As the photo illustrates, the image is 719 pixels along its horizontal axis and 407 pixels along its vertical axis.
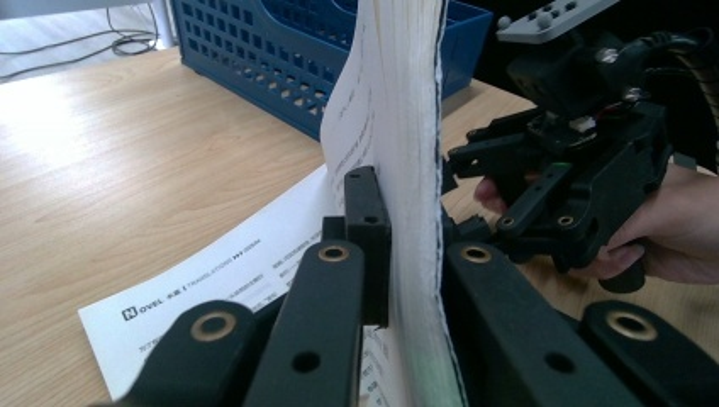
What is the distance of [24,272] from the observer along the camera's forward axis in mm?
207

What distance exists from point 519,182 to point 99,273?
0.25 meters

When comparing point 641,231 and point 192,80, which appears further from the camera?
point 192,80

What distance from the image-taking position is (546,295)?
0.786 ft

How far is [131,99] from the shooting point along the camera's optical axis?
35.7 cm

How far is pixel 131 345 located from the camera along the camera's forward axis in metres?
0.18

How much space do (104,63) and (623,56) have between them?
0.48m

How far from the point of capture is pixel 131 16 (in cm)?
185.7

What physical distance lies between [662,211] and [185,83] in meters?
0.42

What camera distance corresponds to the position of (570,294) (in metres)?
0.24

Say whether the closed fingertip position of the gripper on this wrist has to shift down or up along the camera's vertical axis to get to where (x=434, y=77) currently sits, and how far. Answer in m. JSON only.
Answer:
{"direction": "up", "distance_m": 0.020}

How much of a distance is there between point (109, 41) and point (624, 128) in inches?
85.74

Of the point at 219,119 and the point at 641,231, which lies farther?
the point at 219,119

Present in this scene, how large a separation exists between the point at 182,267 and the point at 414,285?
0.625 feet

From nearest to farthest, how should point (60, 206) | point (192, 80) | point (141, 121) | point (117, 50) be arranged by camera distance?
point (60, 206)
point (141, 121)
point (192, 80)
point (117, 50)

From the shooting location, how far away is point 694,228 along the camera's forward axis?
18.8 cm

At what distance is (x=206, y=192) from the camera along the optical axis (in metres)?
0.27

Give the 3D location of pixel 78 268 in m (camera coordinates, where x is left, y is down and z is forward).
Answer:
(0.164, 0.038, 0.213)

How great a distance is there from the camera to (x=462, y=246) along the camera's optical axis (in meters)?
0.08

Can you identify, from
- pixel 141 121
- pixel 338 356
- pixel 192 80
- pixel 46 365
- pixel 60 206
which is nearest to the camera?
pixel 338 356

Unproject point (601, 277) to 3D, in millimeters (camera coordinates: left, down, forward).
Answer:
(-143, 44, 217)

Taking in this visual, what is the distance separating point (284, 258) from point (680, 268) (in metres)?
0.23

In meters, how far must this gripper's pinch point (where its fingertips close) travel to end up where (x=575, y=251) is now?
0.10

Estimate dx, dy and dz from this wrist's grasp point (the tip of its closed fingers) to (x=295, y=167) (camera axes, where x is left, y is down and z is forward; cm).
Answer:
(5.8, -2.6, 20.2)

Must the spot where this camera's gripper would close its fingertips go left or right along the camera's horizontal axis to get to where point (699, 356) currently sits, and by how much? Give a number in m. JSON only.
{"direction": "right", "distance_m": 0.044}

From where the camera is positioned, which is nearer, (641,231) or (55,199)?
(641,231)

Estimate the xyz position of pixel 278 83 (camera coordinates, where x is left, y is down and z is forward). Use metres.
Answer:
(0.075, -0.112, 0.342)
